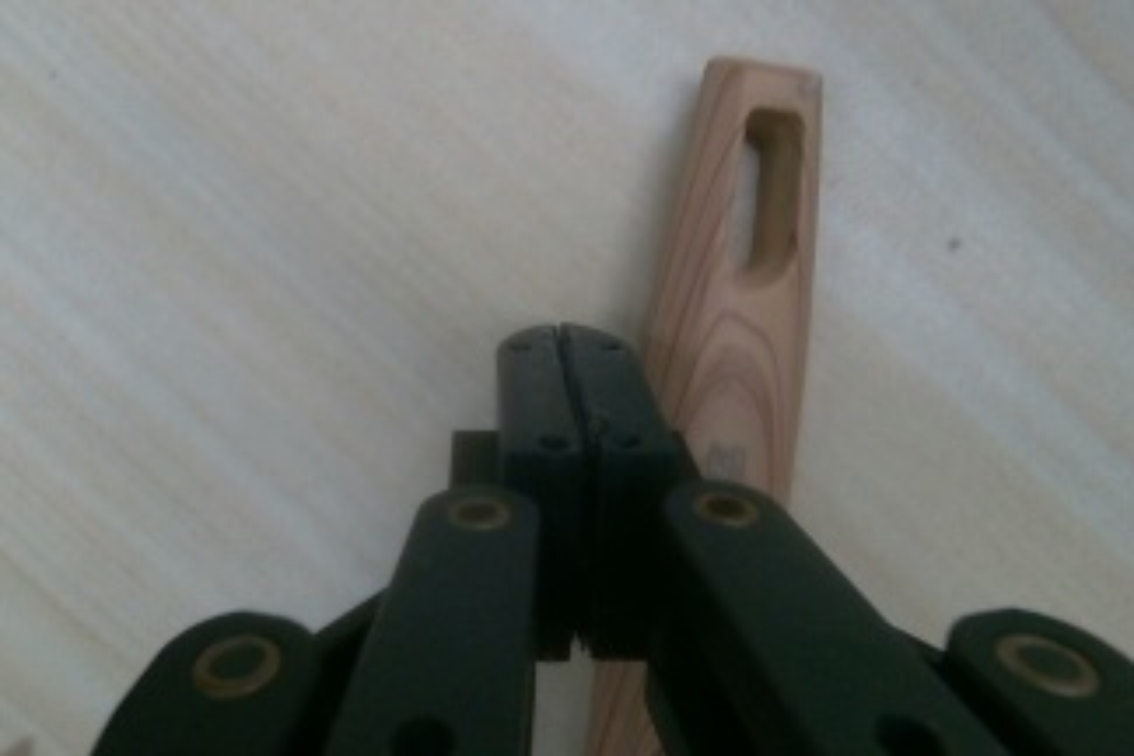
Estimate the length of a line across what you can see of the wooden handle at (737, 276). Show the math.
True size ≈ 2.0 cm
Edges: (664, 269), (810, 284)
Size in pixels = sqrt((810 - 664)^2 + (284 - 269)^2) = 147 px
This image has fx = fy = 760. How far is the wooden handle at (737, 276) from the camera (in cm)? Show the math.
Distance = focal length * true size / size in pixels = 760 * 2.0 / 147 = 10.3 cm
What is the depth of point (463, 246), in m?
0.12
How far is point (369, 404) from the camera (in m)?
0.12
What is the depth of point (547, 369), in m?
0.09
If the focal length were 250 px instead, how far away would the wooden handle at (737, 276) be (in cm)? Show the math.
Distance = focal length * true size / size in pixels = 250 * 2.0 / 147 = 3.4 cm
